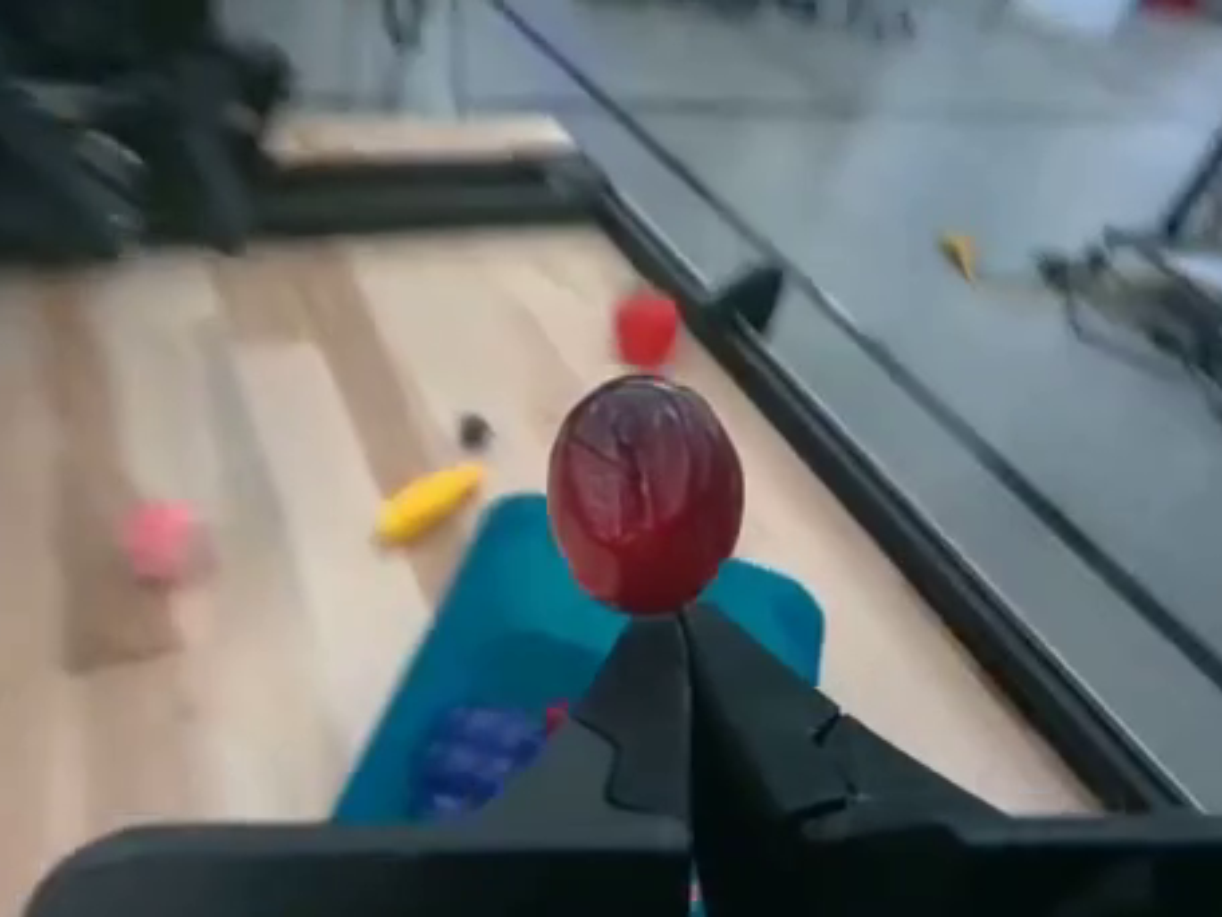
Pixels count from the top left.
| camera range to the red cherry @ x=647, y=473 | 0.097 m |
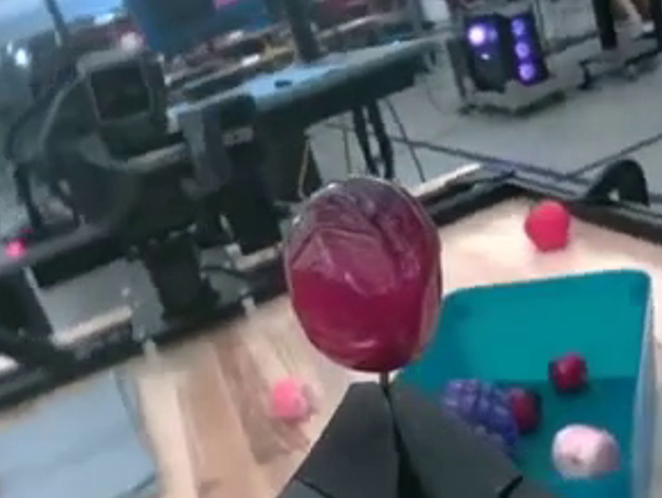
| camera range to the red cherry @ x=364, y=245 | 0.098 m |
